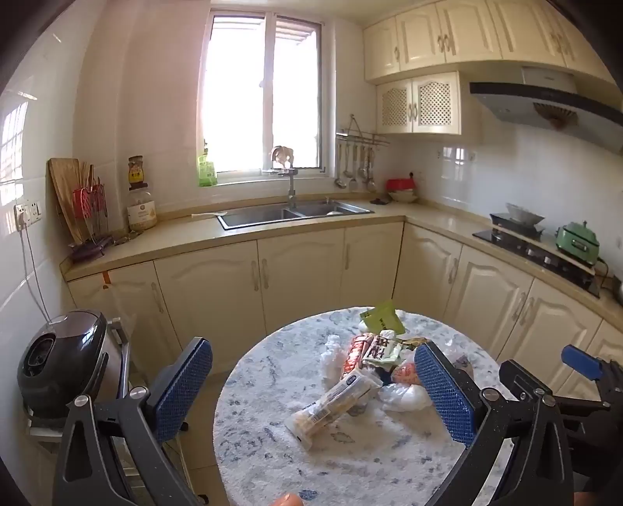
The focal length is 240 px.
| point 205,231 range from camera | 36.6 inches |
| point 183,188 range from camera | 45.7 inches |
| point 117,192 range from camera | 33.9 inches |
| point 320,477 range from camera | 9.8 inches |
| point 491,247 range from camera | 34.8 inches |
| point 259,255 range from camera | 38.5 inches |
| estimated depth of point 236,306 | 39.8 inches |
